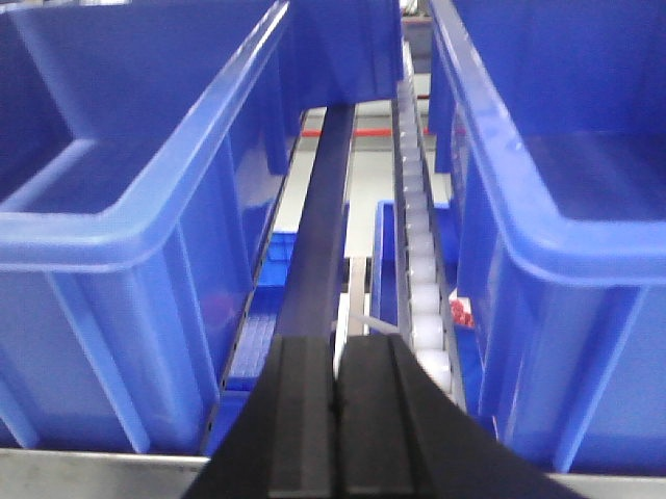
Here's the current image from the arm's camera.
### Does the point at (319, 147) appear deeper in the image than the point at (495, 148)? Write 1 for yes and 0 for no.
1

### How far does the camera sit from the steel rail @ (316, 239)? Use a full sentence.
From where the picture was taken, the steel rail @ (316, 239) is about 44.0 cm away.

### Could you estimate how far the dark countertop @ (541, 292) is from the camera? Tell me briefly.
I can't find the dark countertop in this picture.

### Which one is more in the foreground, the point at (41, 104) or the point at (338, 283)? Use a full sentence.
When the point at (41, 104) and the point at (338, 283) are compared by distance to the camera, the closer is the point at (338, 283).

